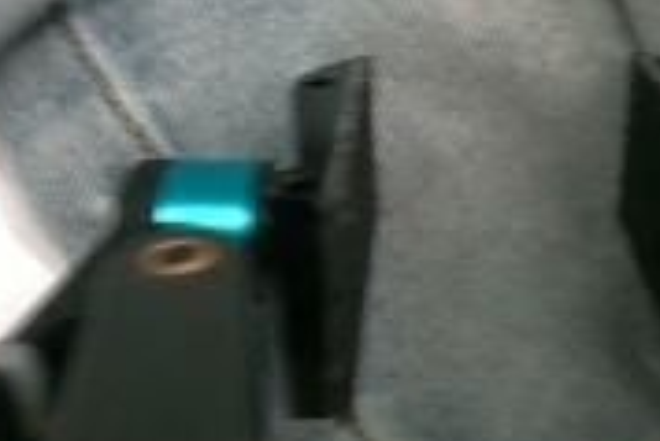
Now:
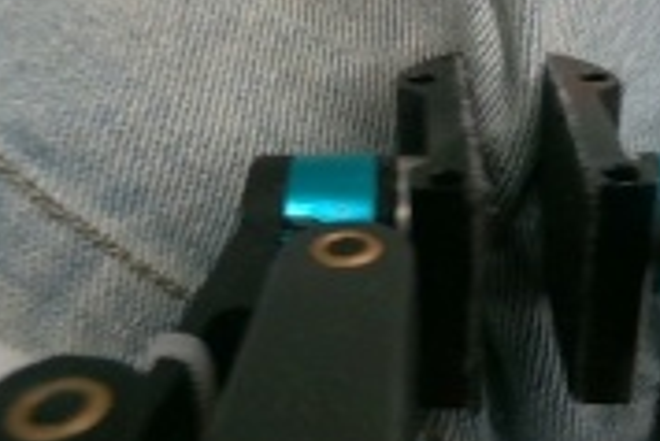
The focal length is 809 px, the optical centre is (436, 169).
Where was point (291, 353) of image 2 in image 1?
on the gripper
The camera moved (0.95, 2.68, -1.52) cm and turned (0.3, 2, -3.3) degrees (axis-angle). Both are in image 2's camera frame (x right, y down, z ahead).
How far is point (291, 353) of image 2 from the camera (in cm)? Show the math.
In image 1: it moves with the camera, so can't triangulate
Estimated depth ≈ 6.2 cm
